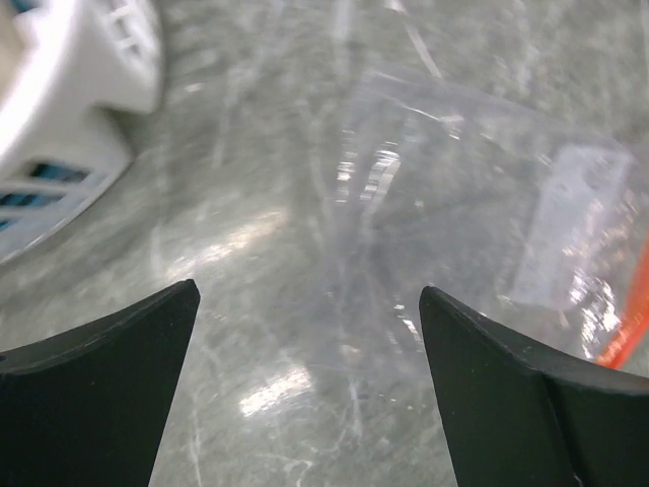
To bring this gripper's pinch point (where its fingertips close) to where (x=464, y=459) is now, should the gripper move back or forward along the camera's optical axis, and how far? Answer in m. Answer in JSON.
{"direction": "back", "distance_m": 0.046}

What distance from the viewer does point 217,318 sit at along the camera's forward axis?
0.318m

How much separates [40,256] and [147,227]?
0.089 m

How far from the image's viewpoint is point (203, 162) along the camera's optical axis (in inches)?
12.48

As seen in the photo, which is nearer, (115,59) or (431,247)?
(115,59)

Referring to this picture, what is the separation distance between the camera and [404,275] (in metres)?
0.324

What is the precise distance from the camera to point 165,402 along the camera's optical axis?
0.123 m

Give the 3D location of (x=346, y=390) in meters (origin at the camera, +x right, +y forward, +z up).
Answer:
(0.019, 0.323, -0.117)

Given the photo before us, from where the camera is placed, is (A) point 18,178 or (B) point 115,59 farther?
(B) point 115,59

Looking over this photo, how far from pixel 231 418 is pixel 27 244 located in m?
0.204

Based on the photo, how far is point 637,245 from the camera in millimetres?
331

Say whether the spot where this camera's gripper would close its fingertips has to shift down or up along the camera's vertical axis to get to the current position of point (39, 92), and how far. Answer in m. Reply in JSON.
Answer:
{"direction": "up", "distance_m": 0.079}

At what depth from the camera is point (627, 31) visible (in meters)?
0.330

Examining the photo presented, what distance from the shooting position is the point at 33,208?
238 millimetres

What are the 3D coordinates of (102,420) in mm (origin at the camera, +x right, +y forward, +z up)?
(-49, 88, -39)

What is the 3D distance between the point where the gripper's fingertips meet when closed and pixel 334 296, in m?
0.175

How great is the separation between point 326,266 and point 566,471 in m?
0.262

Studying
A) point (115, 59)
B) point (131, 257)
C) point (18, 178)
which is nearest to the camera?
point (18, 178)

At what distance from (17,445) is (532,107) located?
1.234 ft

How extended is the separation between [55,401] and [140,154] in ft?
0.919

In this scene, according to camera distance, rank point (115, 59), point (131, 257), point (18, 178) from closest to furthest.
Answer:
point (18, 178) < point (115, 59) < point (131, 257)

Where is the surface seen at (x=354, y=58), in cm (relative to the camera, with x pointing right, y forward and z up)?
(2.5, 32.1, 15.3)

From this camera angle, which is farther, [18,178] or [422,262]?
[422,262]

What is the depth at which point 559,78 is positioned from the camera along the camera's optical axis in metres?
0.328

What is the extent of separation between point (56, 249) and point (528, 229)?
0.384 m

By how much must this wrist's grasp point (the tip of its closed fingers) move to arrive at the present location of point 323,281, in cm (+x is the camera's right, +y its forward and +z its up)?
(0.7, 17.2, -1.1)

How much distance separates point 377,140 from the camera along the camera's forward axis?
0.322m
